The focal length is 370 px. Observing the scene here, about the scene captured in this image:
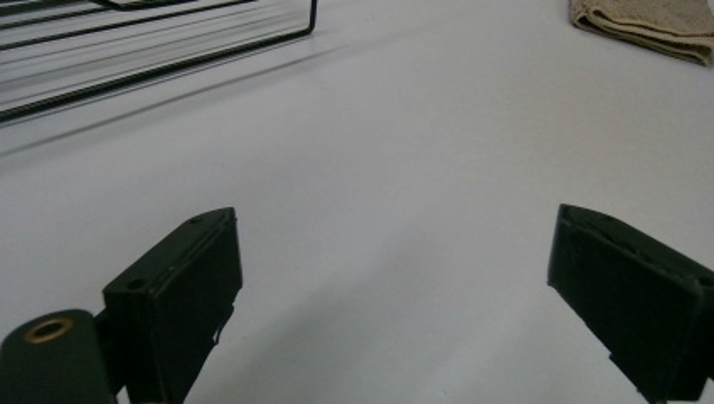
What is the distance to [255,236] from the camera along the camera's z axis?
0.512 ft

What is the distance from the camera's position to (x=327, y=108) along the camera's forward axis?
216mm

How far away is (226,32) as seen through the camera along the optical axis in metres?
0.25

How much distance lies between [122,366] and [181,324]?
0.01m

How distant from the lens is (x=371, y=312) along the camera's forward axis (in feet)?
0.46

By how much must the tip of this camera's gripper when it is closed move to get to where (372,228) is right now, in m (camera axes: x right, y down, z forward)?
(-0.003, 0.004, 0.053)

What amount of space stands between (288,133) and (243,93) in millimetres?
44

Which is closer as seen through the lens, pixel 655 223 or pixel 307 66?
pixel 655 223

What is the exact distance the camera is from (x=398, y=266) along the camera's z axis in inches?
6.11

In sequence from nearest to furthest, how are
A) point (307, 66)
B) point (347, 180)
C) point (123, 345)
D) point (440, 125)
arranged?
1. point (123, 345)
2. point (347, 180)
3. point (440, 125)
4. point (307, 66)

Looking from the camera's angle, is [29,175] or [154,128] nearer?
[29,175]

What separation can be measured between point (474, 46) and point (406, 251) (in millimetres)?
204

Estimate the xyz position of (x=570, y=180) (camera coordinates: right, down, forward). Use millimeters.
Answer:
(118, -12, 202)

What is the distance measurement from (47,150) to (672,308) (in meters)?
0.23

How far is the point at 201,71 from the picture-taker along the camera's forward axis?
0.730 feet

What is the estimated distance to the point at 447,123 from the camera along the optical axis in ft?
0.72

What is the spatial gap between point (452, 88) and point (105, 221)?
0.21 metres

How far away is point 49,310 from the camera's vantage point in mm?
127

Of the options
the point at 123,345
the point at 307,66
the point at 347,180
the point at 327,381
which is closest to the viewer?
the point at 123,345

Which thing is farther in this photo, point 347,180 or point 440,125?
point 440,125

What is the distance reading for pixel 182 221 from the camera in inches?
6.11

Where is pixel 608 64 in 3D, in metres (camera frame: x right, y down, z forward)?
(0.205, -0.113, 0.296)

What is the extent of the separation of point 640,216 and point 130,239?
0.25m

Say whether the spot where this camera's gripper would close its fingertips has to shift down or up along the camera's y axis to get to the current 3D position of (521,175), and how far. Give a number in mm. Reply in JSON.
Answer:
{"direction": "up", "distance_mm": 22}

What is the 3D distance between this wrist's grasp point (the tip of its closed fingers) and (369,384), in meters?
0.06

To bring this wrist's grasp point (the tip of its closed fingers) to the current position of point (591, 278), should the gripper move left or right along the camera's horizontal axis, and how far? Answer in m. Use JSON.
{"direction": "right", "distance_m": 0.040}

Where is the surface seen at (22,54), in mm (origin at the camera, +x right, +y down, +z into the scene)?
(-194, -86, 211)
